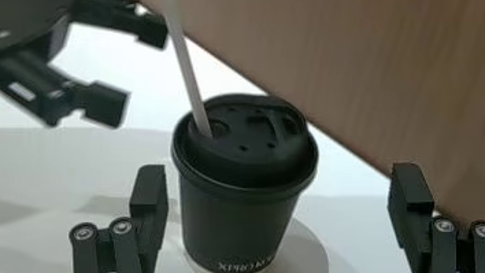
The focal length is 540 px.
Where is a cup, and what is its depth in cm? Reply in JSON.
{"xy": [244, 177], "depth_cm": 30.6}
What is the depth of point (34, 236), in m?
0.364
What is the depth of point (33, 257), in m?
0.351
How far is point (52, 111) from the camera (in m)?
0.241
